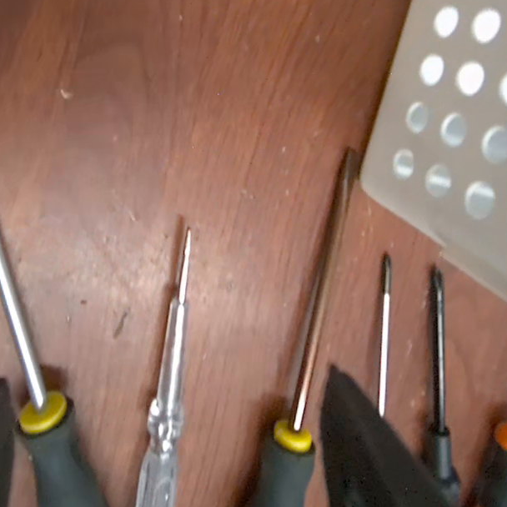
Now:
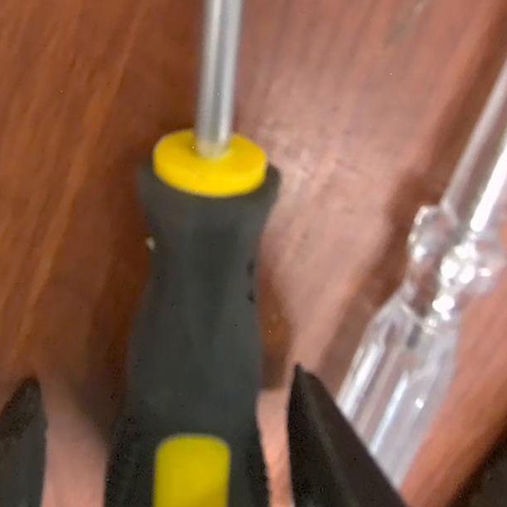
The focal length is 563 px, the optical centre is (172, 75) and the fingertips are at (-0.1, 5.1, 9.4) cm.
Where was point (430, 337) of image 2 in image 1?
[164, 464]
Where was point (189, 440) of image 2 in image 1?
out of view
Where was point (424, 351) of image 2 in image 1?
[164, 472]
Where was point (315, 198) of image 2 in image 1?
[100, 410]
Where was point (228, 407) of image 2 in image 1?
out of view
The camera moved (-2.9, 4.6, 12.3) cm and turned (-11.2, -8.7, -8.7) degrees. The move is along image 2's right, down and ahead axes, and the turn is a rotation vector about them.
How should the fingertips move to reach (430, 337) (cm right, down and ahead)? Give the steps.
Match in image 1: (164, 464)
Lens distortion: small
With the camera's turn undone = (164, 464) rotated by (11.2, 8.7, 8.7) degrees = (201, 321)
Disparity in x = 201 − 430 = -229 px
Pixels from centre = 201 − 172 = 29 px
Depth = (focal length × move right − pixels from centre × move ahead) ÷ disparity = (563 × (-2.9) − 29 × 12.3) ÷ (-229) = (-1632.7 − 356.7) ÷ (-229) = -1989.4 ÷ (-229) = 8.7 cm
Right of the camera ≈ 4.0 cm
Down from the camera ≈ 3.8 cm
From the fingertips = (right, down, depth) − fingertips = (4.0, 3.8, 8.7) − (-0.1, 5.1, 9.4) = (4.1, -1.3, -0.7) cm
Is that point where the fingertips would close? maybe
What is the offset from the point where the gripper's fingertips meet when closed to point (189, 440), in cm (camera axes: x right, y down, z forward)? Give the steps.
Match in image 1: out of view, so can't triangulate
Estimated depth ≈ 7.4 cm
Right of the camera ≈ 0.2 cm
Down from the camera ≈ 4.5 cm
From the fingertips = (right, down, depth) − fingertips = (0.2, 4.5, 7.4) − (-0.1, 5.1, 9.4) = (0.3, -0.6, -2.0) cm
Is that point where the fingertips would close? maybe
